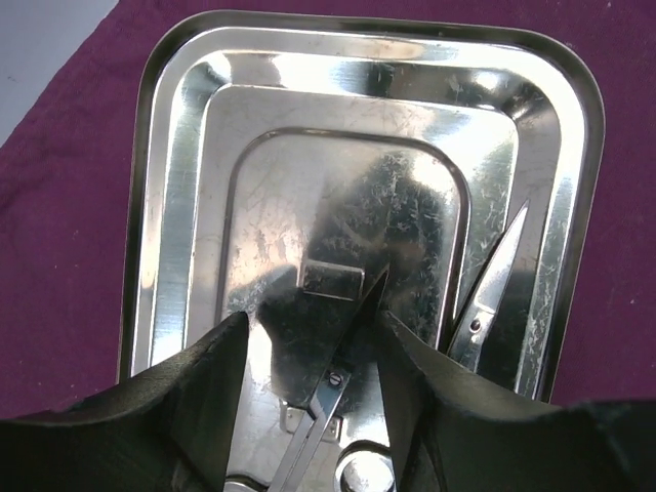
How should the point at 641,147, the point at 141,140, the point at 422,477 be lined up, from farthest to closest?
the point at 141,140, the point at 641,147, the point at 422,477

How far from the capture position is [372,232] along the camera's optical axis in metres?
0.152

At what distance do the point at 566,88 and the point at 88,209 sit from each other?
19.3 cm

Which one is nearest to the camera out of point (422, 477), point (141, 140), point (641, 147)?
point (422, 477)

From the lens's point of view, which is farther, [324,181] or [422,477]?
[324,181]

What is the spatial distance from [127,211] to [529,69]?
16.5cm

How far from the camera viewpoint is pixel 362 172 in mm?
150

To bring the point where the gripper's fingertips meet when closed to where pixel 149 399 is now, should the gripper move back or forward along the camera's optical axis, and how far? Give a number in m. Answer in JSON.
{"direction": "back", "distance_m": 0.076}

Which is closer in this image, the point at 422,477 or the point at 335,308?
the point at 422,477

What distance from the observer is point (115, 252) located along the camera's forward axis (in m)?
0.173

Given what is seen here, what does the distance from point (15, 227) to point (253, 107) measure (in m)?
0.125

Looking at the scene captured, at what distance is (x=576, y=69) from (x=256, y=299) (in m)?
0.142

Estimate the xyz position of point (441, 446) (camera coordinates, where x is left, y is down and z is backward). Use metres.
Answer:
(-0.017, 0.031, -0.061)

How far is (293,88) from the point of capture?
15.1cm

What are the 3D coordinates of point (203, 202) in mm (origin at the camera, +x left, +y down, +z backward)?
(54, -19, -163)

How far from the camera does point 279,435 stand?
0.167m

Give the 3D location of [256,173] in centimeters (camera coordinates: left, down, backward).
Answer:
(3.1, -3.0, -15.8)

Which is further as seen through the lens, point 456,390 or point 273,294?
point 273,294

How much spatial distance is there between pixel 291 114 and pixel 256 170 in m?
0.026

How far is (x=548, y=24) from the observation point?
134 mm

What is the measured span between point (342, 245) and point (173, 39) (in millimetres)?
104

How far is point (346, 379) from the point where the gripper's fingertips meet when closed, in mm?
33

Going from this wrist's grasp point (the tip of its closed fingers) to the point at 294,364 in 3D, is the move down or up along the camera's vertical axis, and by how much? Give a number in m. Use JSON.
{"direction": "down", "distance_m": 0.022}

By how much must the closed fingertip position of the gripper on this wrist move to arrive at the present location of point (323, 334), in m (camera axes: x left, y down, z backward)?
(-0.004, 0.010, -0.011)

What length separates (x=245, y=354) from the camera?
0.131 metres

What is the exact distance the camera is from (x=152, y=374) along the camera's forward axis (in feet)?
0.288

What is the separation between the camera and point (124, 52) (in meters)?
0.162
